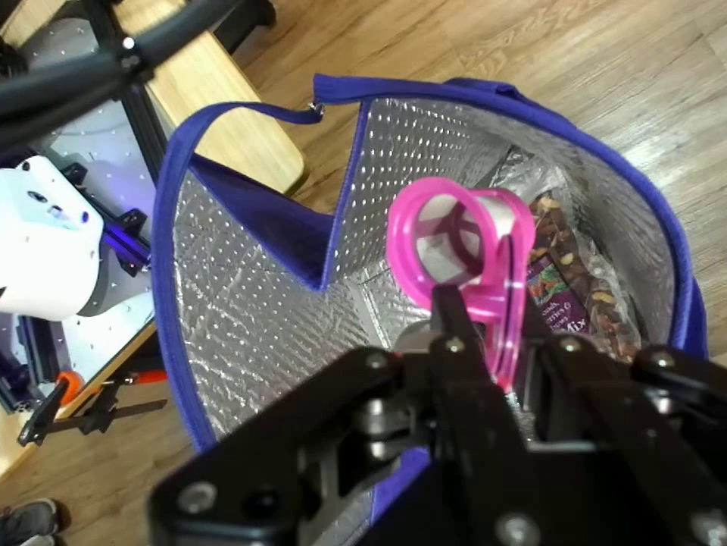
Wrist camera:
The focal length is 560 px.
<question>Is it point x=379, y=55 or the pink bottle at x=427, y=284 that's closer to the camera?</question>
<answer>pink bottle at x=427, y=284</answer>
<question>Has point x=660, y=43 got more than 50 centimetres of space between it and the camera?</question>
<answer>Yes.</answer>
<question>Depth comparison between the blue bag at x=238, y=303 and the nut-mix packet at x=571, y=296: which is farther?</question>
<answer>nut-mix packet</answer>
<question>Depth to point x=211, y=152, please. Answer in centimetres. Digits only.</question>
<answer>68.7</answer>
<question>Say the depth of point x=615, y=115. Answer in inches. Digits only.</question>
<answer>46.0</answer>
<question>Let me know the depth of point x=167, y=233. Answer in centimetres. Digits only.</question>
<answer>34.8</answer>
